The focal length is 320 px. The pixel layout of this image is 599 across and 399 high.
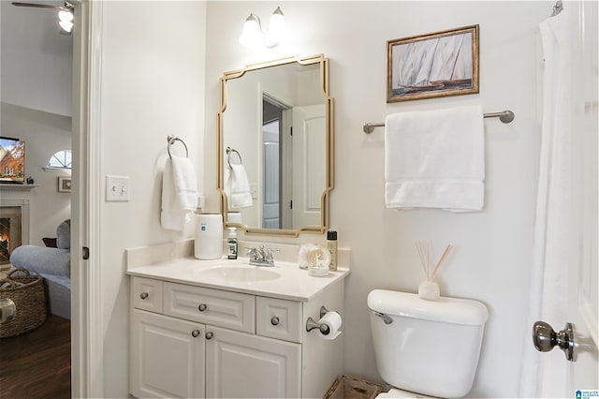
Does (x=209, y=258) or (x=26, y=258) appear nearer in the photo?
(x=209, y=258)

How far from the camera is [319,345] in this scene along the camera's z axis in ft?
4.22

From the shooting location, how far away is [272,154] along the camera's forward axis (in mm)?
1754

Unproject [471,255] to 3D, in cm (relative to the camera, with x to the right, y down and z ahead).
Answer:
(73, 24, 136)

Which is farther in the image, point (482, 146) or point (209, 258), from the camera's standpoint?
point (209, 258)

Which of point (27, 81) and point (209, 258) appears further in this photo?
point (27, 81)

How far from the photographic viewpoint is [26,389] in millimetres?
1755

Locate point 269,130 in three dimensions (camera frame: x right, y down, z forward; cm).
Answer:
(-17, -38, 176)

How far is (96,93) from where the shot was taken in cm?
135

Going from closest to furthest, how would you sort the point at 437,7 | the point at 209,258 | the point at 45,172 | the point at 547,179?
the point at 547,179, the point at 437,7, the point at 209,258, the point at 45,172

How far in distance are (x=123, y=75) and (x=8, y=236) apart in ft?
13.6

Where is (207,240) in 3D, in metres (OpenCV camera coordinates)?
(-0.50, 0.22, 1.74)

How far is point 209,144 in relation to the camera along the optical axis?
196 cm

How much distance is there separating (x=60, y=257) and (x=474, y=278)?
3077 millimetres

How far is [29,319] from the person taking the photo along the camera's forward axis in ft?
8.10

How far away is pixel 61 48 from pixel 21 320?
3.11 metres

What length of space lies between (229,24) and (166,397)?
1967mm

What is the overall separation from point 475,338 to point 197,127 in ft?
5.73

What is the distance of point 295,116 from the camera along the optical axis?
169 centimetres

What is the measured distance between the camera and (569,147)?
893 mm

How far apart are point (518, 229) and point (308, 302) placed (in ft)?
2.96

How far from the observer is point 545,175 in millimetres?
1088

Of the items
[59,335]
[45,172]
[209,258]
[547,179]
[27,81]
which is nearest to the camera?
[547,179]
